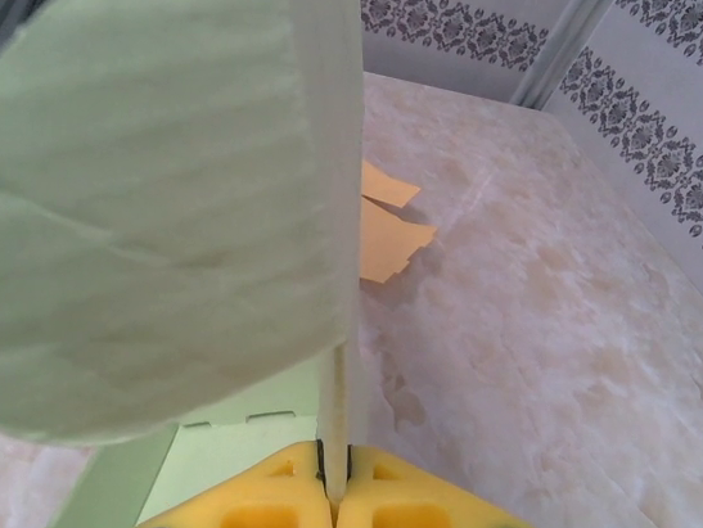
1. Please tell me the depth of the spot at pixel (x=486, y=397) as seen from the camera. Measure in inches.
about 14.9 inches
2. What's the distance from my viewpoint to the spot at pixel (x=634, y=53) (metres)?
about 0.707 metres
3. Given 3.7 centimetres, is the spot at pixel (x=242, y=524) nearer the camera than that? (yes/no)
no
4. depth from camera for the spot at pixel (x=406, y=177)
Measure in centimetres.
about 55.8 centimetres
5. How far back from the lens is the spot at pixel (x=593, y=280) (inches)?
about 21.2 inches
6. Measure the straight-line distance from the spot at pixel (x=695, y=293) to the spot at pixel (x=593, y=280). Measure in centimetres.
about 15.1 centimetres
